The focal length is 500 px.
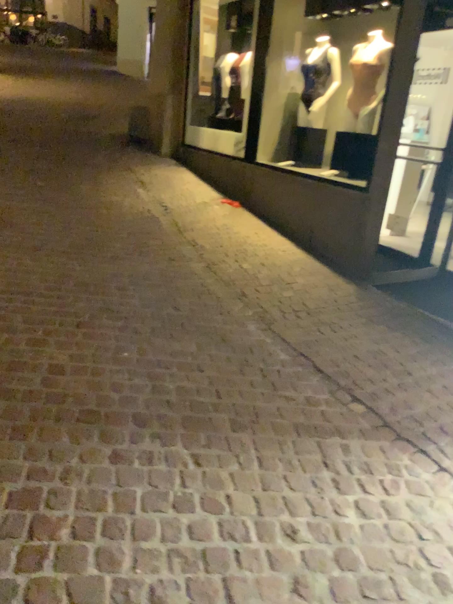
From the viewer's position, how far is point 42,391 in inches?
82.7

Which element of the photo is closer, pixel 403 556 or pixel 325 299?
pixel 403 556

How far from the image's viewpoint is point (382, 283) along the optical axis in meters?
4.02

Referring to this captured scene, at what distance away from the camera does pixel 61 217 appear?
13.9 ft

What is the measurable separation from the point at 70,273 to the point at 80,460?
67.4 inches

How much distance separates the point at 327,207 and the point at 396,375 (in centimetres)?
201

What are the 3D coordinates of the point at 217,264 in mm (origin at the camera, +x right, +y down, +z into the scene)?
(-68, -248, 3938)

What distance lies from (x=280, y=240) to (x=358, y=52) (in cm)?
178

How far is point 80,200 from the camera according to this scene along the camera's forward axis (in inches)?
185

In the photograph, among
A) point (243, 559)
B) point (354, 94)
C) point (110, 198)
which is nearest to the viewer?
point (243, 559)

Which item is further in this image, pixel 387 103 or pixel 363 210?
pixel 363 210

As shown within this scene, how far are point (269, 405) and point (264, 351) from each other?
1.72 ft

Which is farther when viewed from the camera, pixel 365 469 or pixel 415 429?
pixel 415 429

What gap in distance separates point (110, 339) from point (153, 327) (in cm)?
29

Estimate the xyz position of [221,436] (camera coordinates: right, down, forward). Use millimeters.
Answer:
(-16, 594, 2086)

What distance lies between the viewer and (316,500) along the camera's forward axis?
1862mm

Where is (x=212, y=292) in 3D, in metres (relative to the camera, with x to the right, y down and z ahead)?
(-0.09, -0.02, 3.45)

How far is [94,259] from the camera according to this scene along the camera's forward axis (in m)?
3.56

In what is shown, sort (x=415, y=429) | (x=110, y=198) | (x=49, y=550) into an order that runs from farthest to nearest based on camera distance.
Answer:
(x=110, y=198) → (x=415, y=429) → (x=49, y=550)

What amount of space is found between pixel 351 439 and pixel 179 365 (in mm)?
903

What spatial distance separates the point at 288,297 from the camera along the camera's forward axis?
357 centimetres

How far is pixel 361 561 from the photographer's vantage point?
1639 millimetres

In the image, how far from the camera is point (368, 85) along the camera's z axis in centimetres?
439
